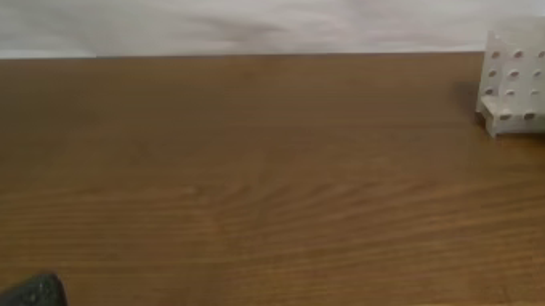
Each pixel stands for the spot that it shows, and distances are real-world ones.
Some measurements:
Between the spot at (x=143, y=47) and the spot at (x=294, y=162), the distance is 12 inches.
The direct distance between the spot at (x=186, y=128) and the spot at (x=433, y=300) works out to 11 inches.
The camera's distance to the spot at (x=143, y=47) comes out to 25 inches.
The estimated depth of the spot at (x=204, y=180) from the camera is 17 inches.
